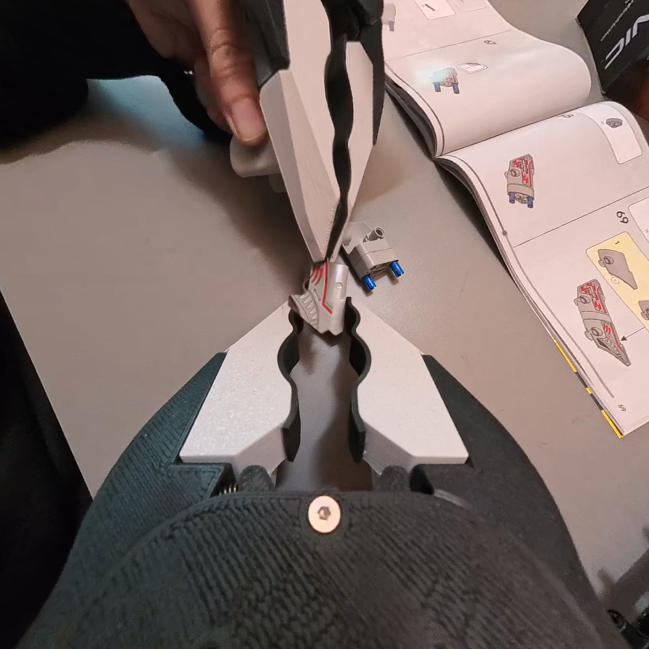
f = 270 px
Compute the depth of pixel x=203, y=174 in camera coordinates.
7.0 inches.
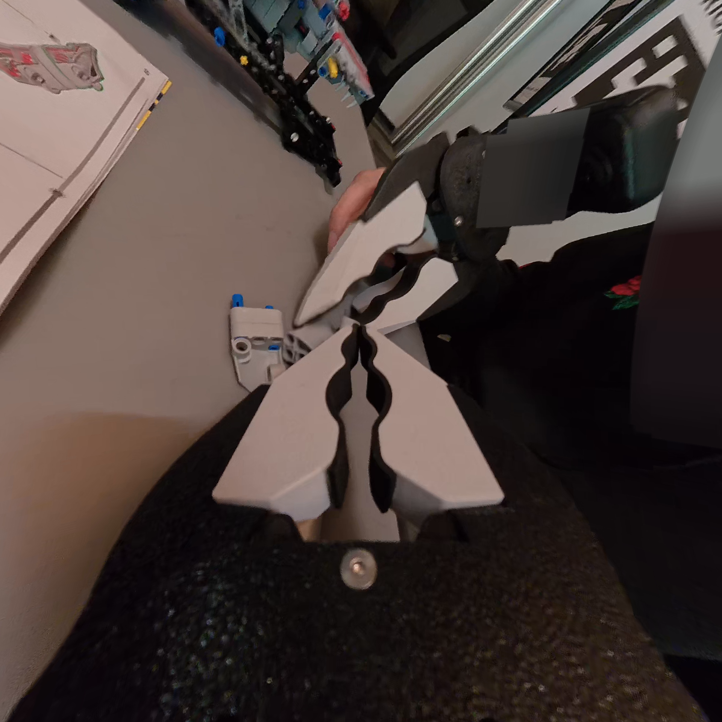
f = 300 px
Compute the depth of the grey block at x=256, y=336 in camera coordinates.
5.4 inches.
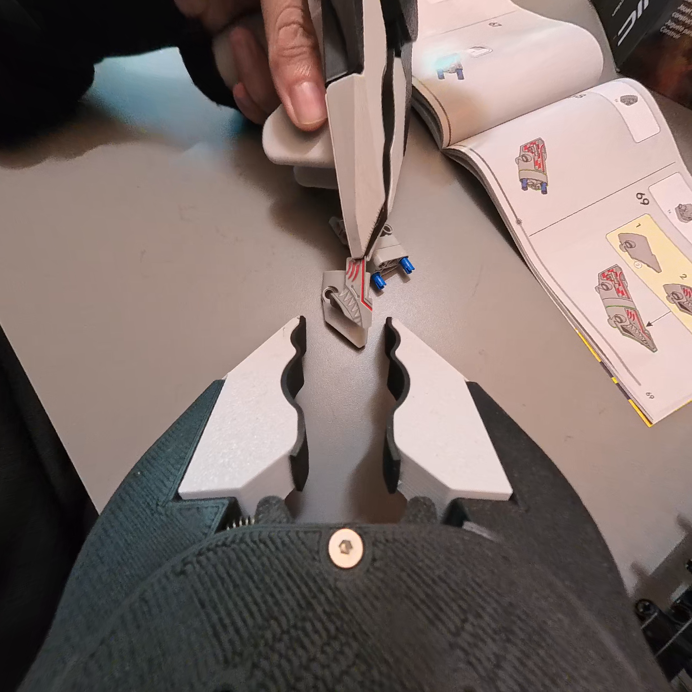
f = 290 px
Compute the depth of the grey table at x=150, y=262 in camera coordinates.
6.5 inches.
